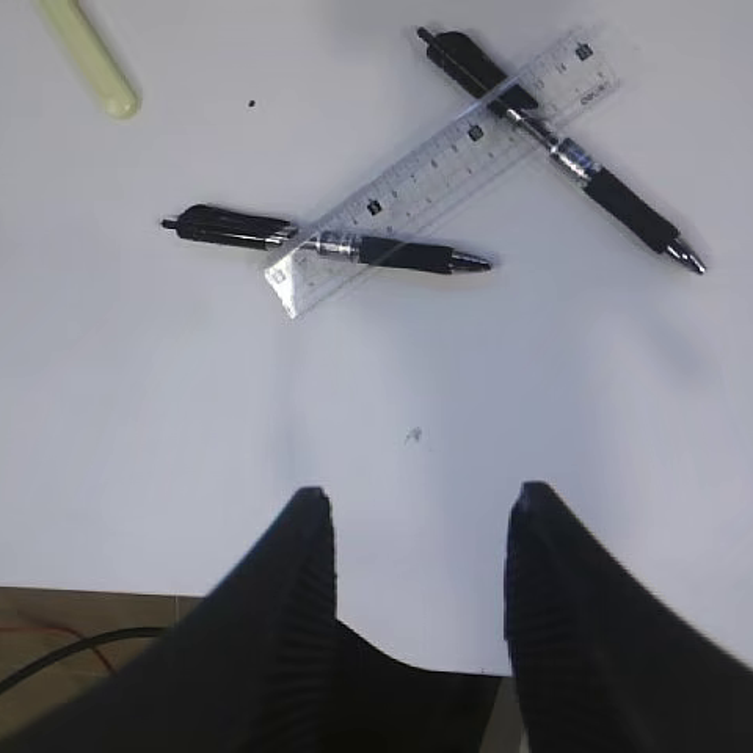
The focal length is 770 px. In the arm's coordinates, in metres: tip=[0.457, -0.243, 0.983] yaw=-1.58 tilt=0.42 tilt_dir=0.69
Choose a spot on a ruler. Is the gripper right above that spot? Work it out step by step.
Ruler: at (451, 149)
Going straight down, the gripper lands at: (537, 360)
Error right in the image ≈ -0.036 m
Error up in the image ≈ 0.083 m
Image right, in the arm's axes = (cos(yaw), sin(yaw)) = (cos(-1.58), sin(-1.58)) = (-0.009, -1.000)
Image up, in the arm's axes = (-sin(yaw), cos(yaw)) = (1.000, -0.009)
Move = error right * image right + error up * image up = -0.036 * (-0.009, -1.000) + 0.083 * (1.000, -0.009) = (0.083, 0.035) m
Goal = tip + move = (0.457, -0.243) + (0.083, 0.035) = (0.540, -0.208) m
Length of the move = sqrt(0.083^2 + 0.035^2) = 0.090 m
Lined up (within 0.02 m)? 0.090 >= 0.02, so no
